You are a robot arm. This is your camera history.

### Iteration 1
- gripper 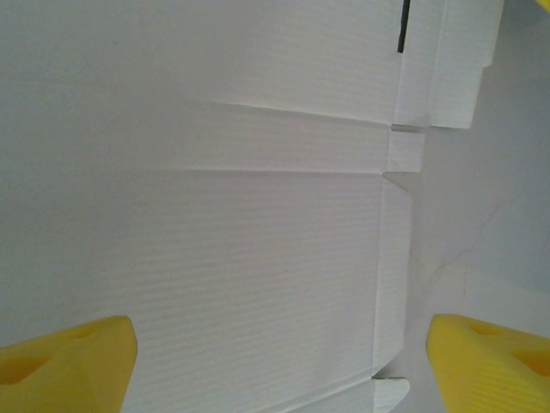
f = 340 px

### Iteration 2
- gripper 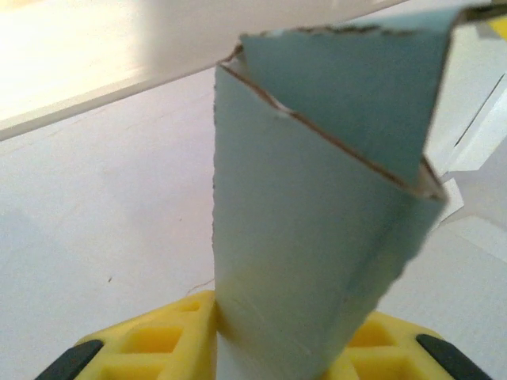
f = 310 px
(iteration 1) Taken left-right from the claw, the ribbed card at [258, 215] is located 0.01 meters to the left.
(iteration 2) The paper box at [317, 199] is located 0.05 meters from the end effector's fingertips.
